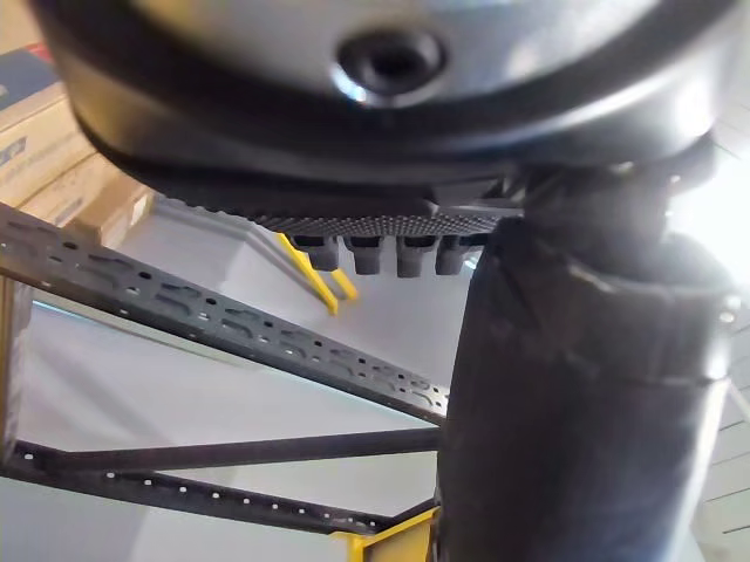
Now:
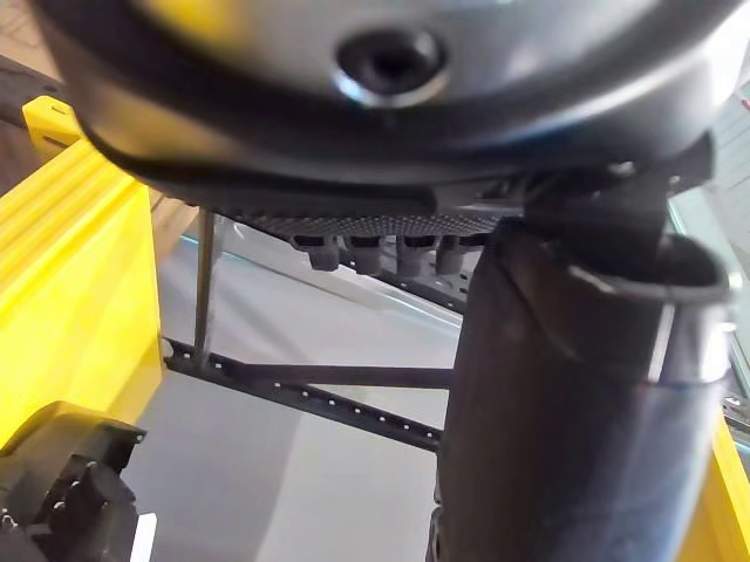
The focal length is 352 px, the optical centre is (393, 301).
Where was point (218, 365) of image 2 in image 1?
[28, 457]
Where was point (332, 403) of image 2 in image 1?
[183, 490]
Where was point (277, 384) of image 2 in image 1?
[110, 475]
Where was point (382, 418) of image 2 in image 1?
[246, 500]
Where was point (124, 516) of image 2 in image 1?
out of view
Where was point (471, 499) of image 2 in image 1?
on the gripper
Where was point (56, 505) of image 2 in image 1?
out of view
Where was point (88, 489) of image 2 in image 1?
out of view
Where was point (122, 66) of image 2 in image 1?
on the gripper
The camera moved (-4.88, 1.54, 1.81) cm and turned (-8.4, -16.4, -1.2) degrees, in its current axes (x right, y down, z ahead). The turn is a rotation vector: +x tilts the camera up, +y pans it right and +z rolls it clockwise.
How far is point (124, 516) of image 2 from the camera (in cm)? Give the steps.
Match in image 1: out of view, so can't triangulate
Depth by eye ≈ 24.1 cm
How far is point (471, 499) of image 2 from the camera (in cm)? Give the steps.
Match in image 1: it moves with the camera, so can't triangulate
Depth by eye ≈ 7.4 cm
